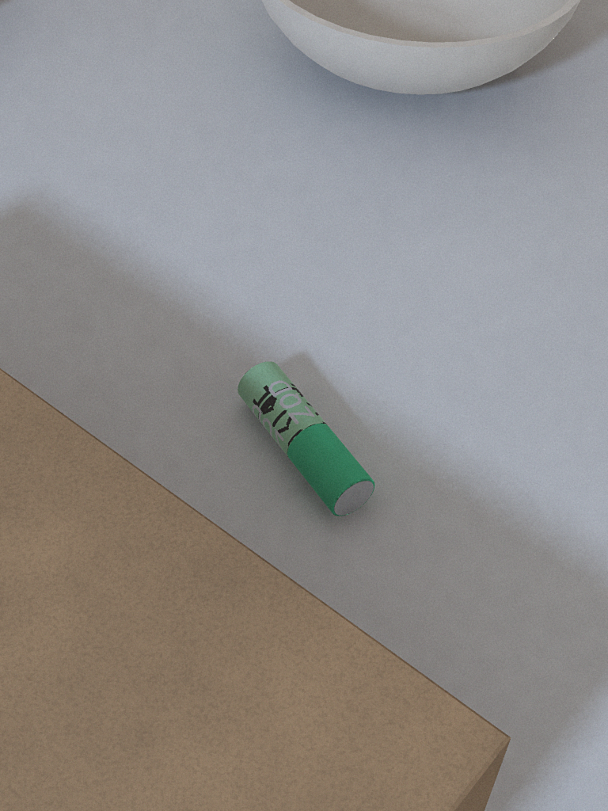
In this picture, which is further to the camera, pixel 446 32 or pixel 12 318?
pixel 446 32

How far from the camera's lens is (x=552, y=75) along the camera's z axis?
0.488m

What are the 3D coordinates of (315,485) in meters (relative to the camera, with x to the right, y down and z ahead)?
(0.003, 0.022, 0.348)

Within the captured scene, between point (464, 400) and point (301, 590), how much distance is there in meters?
0.133

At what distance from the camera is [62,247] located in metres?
0.416

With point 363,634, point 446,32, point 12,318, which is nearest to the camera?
point 363,634

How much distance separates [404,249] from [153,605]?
0.197m

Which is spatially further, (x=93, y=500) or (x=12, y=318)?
(x=12, y=318)

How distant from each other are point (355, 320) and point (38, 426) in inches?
5.46

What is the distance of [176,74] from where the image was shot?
479 millimetres

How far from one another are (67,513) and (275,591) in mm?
48

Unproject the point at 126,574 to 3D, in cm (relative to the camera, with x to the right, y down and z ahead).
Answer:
(-3.7, 3.5, 26.4)

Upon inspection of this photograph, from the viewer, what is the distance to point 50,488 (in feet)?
0.910

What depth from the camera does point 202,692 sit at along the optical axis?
9.74 inches

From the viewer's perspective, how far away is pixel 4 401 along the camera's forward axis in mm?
293

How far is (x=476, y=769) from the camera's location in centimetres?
24.0

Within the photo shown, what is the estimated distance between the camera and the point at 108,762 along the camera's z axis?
0.779 ft
